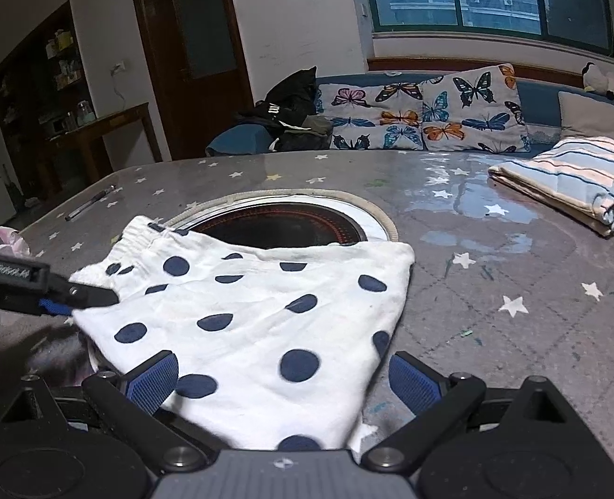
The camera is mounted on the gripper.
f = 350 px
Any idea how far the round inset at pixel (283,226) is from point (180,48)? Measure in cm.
275.6 centimetres.
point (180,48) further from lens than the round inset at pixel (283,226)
Yes.
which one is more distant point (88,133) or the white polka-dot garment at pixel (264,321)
Point (88,133).
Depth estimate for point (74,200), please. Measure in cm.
66.5 centimetres.
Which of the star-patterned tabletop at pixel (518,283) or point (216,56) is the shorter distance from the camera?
The star-patterned tabletop at pixel (518,283).
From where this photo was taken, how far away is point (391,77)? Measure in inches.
68.6 inches.
